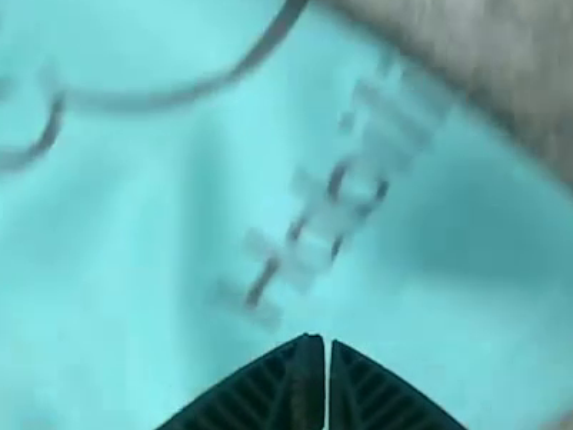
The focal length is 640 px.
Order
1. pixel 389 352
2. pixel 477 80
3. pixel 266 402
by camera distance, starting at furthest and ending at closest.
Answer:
1. pixel 389 352
2. pixel 477 80
3. pixel 266 402

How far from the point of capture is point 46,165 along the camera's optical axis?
153 mm

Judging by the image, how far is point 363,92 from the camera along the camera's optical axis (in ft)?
0.452

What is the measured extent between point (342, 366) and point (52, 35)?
9.0 centimetres

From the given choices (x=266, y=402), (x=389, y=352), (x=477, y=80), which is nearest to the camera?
(x=266, y=402)

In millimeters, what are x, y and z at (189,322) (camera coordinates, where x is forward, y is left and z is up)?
(163, 24, -27)

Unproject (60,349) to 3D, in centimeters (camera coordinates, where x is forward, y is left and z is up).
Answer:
(17.0, 5.7, -3.4)

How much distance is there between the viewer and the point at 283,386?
113 millimetres

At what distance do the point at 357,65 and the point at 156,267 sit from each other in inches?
2.67

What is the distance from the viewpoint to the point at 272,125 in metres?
0.143

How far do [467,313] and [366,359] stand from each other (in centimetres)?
4.2

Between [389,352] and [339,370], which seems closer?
[339,370]

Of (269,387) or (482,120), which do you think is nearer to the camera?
(269,387)

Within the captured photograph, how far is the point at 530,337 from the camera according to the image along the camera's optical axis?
0.152 metres

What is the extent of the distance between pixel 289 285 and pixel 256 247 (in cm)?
1.2

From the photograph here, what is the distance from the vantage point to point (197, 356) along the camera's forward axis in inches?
6.55

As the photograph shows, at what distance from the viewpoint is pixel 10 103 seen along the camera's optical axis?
149 mm

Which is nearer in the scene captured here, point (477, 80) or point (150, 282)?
point (477, 80)

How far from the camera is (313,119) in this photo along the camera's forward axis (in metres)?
0.141

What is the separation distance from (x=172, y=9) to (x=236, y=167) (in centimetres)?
3.5

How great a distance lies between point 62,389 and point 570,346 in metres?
0.131

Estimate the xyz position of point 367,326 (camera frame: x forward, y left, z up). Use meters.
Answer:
(0.157, -0.020, -0.028)

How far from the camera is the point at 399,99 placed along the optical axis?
137 millimetres
